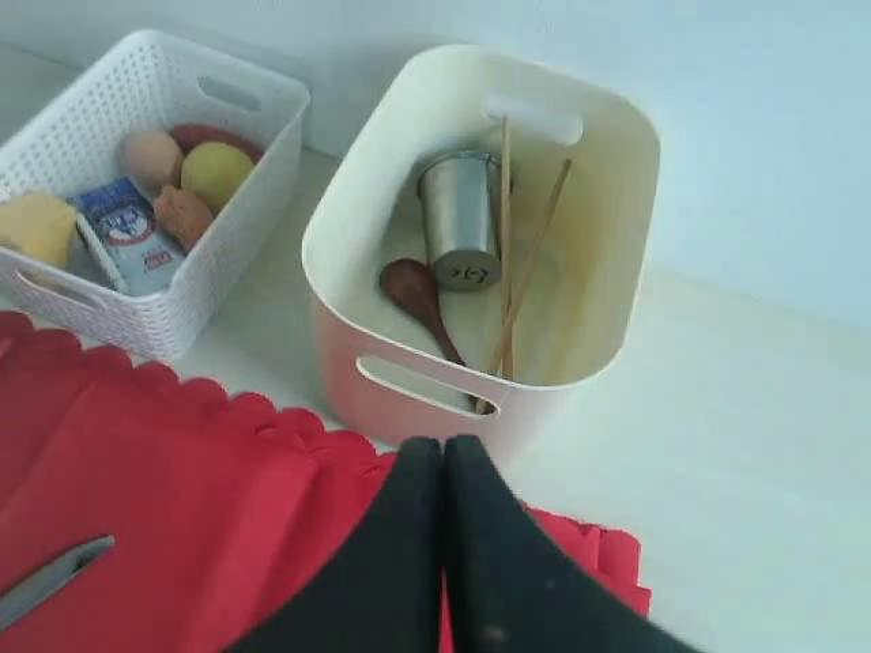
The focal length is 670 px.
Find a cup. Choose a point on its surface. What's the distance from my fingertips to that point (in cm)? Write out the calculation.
Where the fingertips would meet: at (441, 487), depth ≈ 12.0 cm
Cup: at (459, 219), depth ≈ 47.9 cm
Forward = object depth - fingertip depth = 47.9 - 12.0 = 35.9 cm
Right of the fingertips ≈ 1.8 cm
Down from the fingertips ≈ -9.1 cm
Total distance = √(forward² + right² + down²) = √(35.9² + 1.8² + (-9.1)²) = 37.1 cm
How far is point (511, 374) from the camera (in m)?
0.476
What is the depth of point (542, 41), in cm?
44.3
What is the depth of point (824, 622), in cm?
41.7
